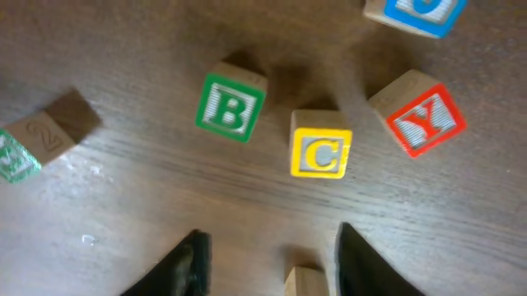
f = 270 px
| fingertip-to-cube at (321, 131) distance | 6.8 cm. |
